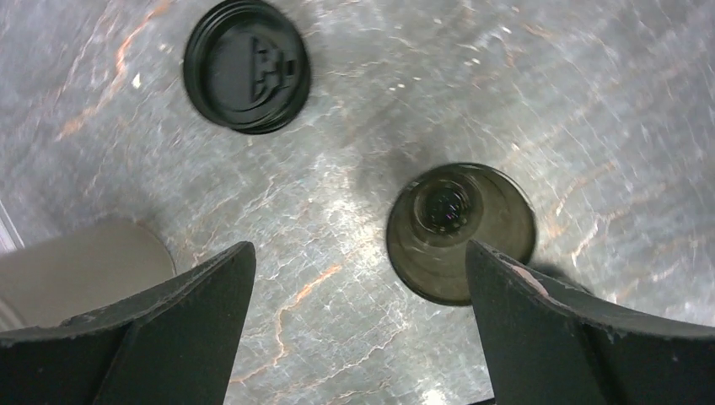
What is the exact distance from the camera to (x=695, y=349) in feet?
0.153

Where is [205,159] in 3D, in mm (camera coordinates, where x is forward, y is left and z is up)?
(322, 140, 39)

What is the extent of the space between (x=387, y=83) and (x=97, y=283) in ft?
0.879

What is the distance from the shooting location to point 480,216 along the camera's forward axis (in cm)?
29.9

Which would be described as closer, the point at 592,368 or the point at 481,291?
the point at 592,368

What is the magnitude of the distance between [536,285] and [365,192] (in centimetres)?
22.3

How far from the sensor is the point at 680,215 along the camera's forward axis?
0.948 feet

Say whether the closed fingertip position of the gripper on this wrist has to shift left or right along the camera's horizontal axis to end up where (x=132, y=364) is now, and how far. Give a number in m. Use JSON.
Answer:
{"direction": "left", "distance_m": 0.043}

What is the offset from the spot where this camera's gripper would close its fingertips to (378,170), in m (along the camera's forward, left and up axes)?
(0.159, -0.014, 0.046)

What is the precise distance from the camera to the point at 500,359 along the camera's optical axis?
111 mm

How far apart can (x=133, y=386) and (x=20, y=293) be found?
22.4cm

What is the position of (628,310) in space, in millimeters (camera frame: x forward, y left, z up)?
(81, -60, -24)

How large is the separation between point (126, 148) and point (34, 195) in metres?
0.111

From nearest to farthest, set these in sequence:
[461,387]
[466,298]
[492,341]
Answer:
[492,341] < [466,298] < [461,387]

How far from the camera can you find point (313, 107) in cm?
30.4

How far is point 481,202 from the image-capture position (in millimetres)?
296

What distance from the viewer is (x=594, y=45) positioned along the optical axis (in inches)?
10.78

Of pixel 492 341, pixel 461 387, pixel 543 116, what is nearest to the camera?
pixel 492 341

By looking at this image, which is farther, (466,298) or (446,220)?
(446,220)

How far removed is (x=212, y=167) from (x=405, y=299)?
209 mm

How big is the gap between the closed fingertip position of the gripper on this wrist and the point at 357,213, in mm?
168

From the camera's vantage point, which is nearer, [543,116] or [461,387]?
[543,116]

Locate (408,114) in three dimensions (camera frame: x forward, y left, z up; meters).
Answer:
(0.297, -0.037, 0.073)

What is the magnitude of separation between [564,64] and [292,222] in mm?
255

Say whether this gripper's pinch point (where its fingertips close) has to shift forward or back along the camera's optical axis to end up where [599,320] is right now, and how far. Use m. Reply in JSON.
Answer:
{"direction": "back", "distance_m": 0.078}

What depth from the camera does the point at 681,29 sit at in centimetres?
26.6

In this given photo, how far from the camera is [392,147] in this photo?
11.94 inches
